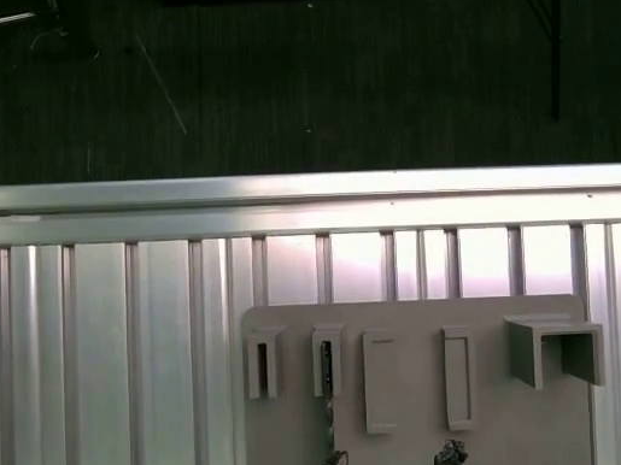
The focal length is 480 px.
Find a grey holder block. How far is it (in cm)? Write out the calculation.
Position in the image: (535, 336)
Opposite edges: (511, 353), (602, 348)
Apparent size = sqrt((602 - 511)^2 + (353 - 348)^2) = 91 px
True size ≈ 4.8 cm
Distance from the camera = focal length * true size / apparent size = 480 * 4.8 / 91 = 25.3 cm
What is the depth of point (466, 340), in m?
0.278
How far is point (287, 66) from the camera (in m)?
1.115
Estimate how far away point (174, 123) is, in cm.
110.5
